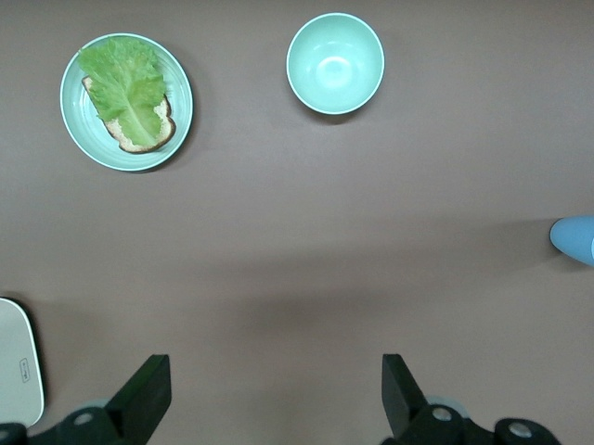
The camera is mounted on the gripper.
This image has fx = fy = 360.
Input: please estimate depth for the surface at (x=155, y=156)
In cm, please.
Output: 55.1 cm.
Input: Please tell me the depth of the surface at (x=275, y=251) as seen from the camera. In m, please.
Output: 0.583 m.
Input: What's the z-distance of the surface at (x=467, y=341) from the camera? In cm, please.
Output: 60.1 cm.
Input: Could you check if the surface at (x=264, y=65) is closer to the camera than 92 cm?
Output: Yes.
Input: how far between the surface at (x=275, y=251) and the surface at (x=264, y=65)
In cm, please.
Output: 28.8 cm.
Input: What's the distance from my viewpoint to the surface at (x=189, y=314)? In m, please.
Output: 0.600 m.
